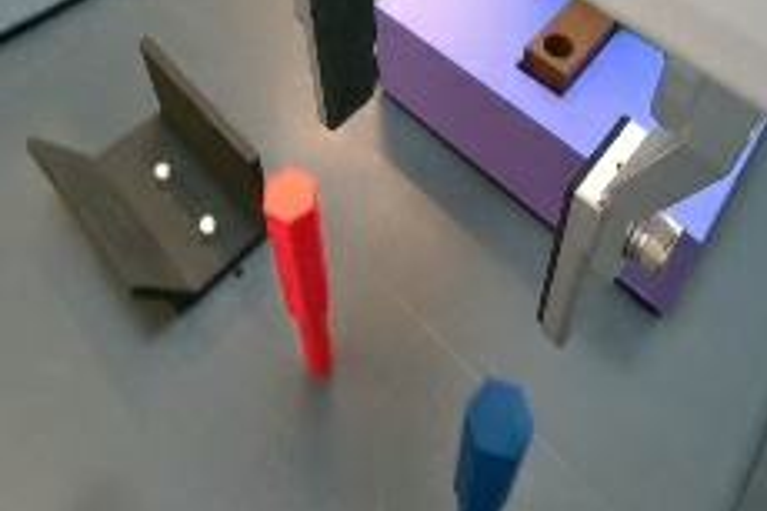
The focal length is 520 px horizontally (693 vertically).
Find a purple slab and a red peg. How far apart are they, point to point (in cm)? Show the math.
Purple slab: at (451, 38), depth ≈ 33.1 cm
Red peg: at (291, 208), depth ≈ 20.5 cm
Difference in the image plane ≈ 12.1 cm
Depth difference = 33.1 - 20.5 = 12.6 cm
Total distance = √(difference in the image plane² + depth difference²) = √(12.1² + 12.6²) = 17.5 cm
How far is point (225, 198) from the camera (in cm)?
33.2
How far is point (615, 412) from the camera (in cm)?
28.1
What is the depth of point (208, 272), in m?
0.307
